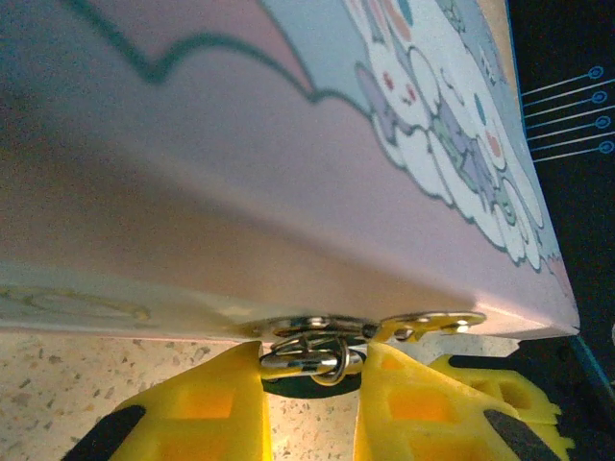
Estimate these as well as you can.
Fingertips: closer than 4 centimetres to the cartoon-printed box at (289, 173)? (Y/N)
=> N
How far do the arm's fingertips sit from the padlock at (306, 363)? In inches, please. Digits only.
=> 0.6
